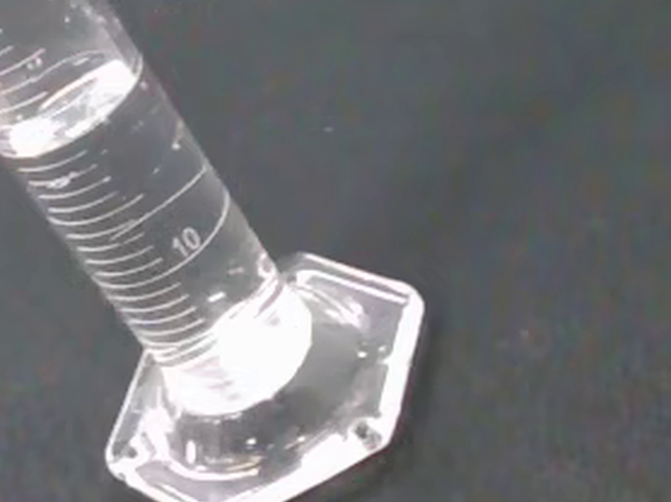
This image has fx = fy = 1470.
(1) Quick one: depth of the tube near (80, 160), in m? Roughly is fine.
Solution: It's roughly 0.22 m from the lens.
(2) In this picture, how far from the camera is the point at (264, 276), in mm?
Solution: Roughly 249 mm.
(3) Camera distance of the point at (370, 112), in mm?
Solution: About 317 mm.
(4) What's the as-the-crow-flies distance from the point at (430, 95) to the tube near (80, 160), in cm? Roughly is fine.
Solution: ~11 cm
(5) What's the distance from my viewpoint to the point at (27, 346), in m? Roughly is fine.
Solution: Maybe 0.31 m.
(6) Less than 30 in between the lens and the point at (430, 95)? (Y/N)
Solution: Y
